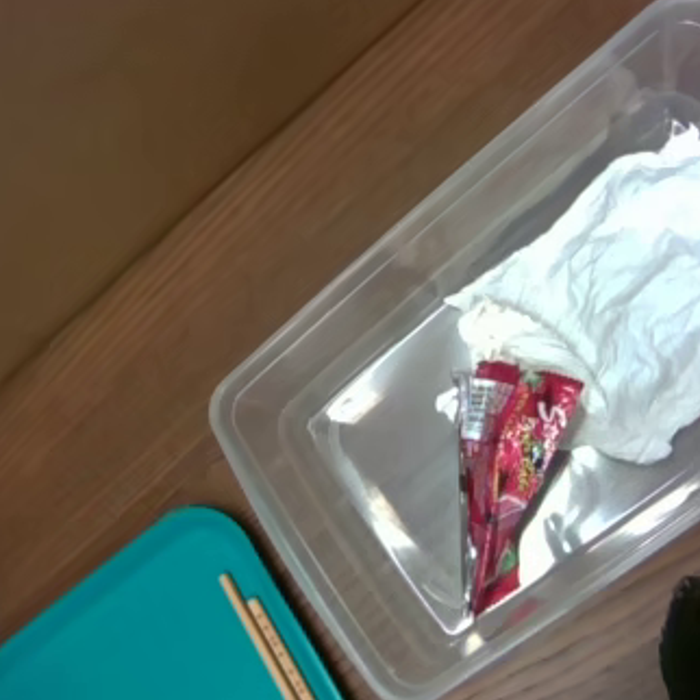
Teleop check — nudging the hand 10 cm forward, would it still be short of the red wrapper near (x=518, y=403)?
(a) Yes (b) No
(a)

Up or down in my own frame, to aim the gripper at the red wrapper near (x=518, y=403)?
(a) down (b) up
(a)

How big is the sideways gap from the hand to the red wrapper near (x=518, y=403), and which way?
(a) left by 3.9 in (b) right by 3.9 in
(b)

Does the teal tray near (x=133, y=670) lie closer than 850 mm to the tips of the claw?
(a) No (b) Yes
(b)

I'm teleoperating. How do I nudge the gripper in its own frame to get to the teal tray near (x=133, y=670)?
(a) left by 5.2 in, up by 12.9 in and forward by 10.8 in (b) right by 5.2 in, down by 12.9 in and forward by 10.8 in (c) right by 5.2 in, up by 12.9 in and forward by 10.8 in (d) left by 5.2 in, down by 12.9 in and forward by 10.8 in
(d)

